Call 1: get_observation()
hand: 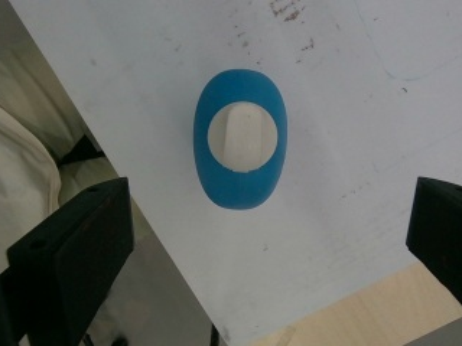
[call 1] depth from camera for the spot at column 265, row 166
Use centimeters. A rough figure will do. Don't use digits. seventeen centimetres
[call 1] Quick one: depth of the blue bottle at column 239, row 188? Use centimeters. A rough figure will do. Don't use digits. eighteen centimetres
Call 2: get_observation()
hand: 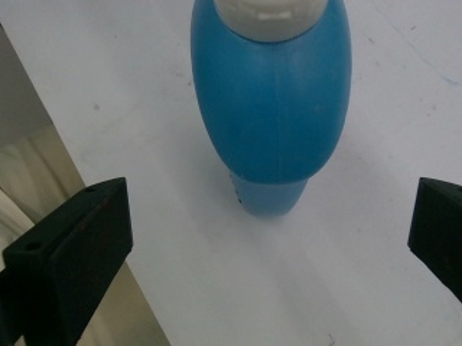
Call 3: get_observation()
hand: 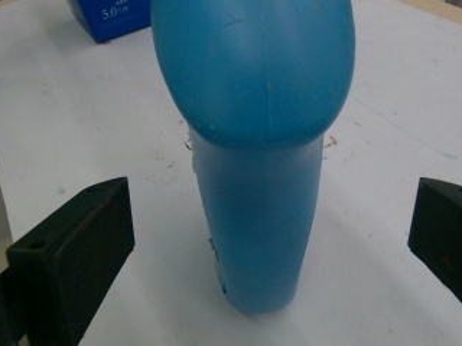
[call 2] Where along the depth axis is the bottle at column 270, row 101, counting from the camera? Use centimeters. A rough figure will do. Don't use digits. nine centimetres
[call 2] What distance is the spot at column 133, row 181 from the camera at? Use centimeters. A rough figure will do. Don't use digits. twenty-six centimetres
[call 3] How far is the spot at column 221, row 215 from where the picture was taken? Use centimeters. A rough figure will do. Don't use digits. eleven centimetres
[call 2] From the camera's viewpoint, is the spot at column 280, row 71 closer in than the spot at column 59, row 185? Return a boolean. true
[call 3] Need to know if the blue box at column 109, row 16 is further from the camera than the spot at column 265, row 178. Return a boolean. true
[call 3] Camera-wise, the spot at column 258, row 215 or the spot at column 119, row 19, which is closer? the spot at column 258, row 215
